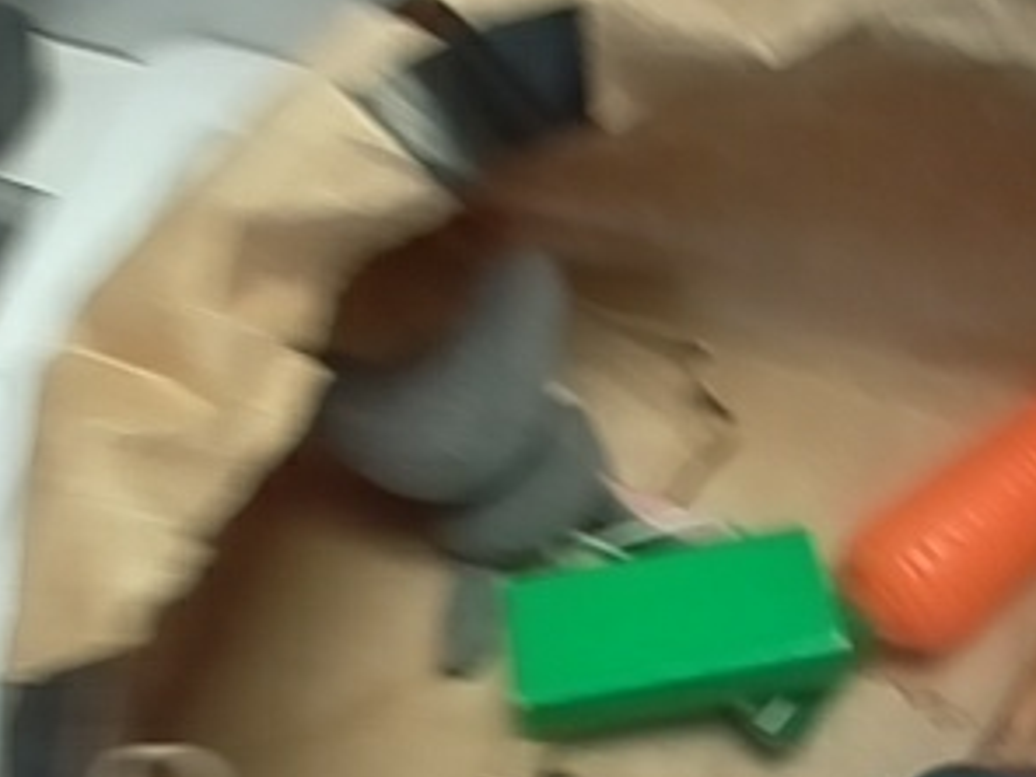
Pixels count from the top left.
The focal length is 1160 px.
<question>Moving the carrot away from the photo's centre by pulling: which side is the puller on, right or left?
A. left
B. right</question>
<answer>B. right</answer>
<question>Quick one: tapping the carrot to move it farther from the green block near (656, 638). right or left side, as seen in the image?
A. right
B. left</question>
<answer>B. left</answer>
